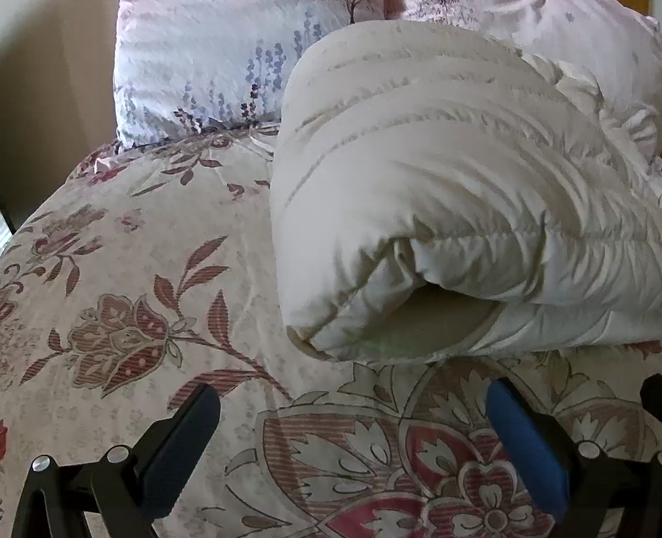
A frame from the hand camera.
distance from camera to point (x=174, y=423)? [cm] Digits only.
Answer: 8.1
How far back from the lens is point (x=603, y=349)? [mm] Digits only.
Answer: 123
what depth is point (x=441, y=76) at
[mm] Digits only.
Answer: 118
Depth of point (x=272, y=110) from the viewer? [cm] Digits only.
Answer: 35.7
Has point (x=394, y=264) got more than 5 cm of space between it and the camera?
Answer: Yes.
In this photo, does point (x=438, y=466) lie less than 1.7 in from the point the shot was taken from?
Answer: No.
